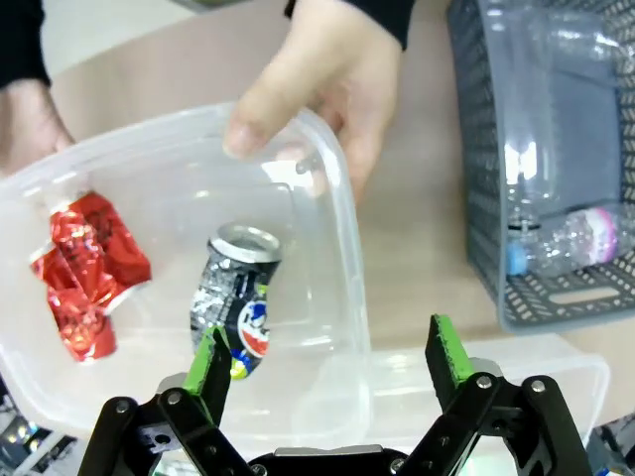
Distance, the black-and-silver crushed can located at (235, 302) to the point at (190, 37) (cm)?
About 28.9 centimetres.
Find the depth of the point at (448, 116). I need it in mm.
About 317 millimetres.
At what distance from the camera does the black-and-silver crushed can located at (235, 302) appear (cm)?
About 23.5 centimetres.
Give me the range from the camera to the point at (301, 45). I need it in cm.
About 15.1 centimetres.
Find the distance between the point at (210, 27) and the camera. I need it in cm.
About 31.9 centimetres.
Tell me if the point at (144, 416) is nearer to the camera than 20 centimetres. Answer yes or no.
Yes.
